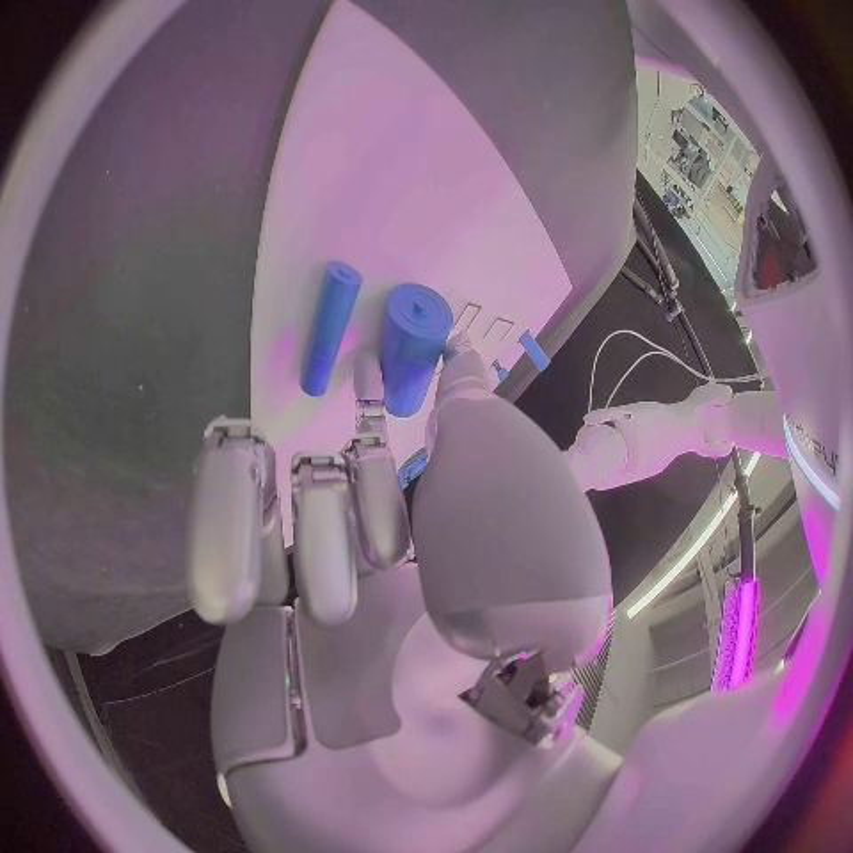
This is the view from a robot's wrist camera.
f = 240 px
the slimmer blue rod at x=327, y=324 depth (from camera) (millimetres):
85
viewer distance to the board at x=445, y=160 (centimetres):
7
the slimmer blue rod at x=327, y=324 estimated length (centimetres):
5
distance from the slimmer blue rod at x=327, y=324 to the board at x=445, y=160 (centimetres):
7
